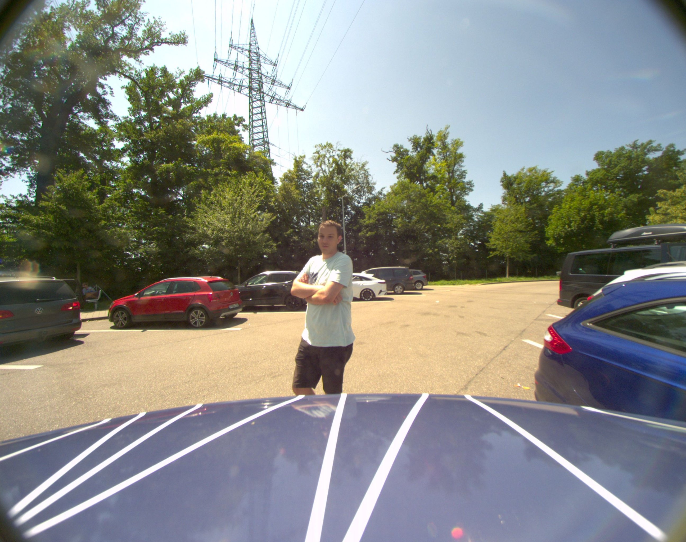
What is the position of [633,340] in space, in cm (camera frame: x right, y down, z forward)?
(168, 39, 139)

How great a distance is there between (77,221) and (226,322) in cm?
1097

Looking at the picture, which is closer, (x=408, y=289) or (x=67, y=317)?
(x=67, y=317)

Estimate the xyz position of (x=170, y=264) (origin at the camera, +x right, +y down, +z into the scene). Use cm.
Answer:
(-1462, -78, 2026)

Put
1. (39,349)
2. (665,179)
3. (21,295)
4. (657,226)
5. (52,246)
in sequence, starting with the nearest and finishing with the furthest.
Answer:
(21,295) → (39,349) → (52,246) → (657,226) → (665,179)

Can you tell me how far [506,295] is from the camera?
1374 centimetres

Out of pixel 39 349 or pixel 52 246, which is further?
pixel 52 246

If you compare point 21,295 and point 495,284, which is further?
point 495,284

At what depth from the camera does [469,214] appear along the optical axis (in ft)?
120

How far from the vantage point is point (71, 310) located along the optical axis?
5.75m

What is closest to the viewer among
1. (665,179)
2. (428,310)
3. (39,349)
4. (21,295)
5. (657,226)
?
(21,295)

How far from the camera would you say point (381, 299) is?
1348 cm

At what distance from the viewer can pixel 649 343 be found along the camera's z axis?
1.29m

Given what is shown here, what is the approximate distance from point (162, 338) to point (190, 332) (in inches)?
25.4

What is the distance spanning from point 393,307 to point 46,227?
54.1ft

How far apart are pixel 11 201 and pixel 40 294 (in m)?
22.4

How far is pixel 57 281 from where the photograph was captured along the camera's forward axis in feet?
53.1

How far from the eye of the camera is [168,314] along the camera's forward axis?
6875 millimetres

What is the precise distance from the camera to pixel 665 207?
14472 millimetres

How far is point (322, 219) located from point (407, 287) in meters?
17.1

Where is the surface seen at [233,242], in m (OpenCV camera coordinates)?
(-7.35, -2.09, 15.99)

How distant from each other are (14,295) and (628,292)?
1258cm

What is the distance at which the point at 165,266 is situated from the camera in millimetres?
19849
